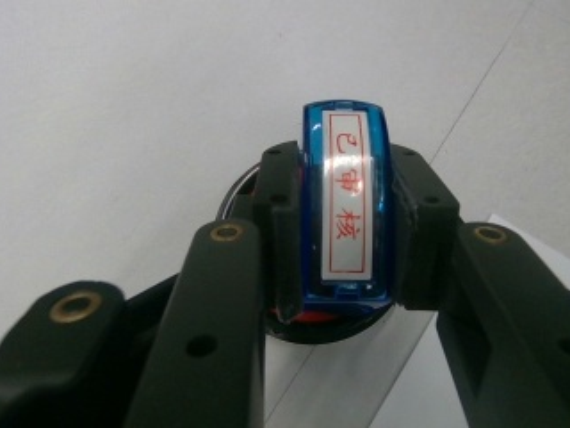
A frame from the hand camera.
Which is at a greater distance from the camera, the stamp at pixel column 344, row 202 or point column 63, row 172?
point column 63, row 172
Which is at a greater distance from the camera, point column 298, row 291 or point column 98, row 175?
point column 98, row 175
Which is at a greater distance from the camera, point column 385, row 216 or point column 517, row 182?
point column 517, row 182
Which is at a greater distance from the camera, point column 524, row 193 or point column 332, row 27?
point column 332, row 27
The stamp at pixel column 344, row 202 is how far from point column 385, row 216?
approximately 0.4 inches
